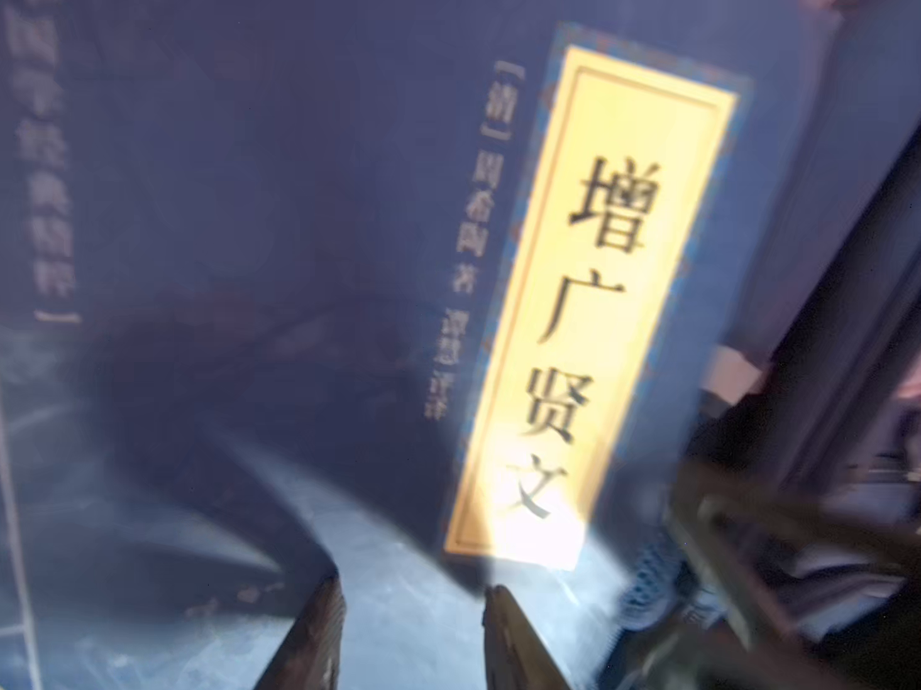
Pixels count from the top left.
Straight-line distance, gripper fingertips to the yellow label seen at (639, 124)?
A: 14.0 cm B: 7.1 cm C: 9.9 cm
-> C
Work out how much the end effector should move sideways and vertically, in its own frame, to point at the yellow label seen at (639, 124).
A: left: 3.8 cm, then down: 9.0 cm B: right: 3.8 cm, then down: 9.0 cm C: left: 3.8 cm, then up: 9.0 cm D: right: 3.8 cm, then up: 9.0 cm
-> D
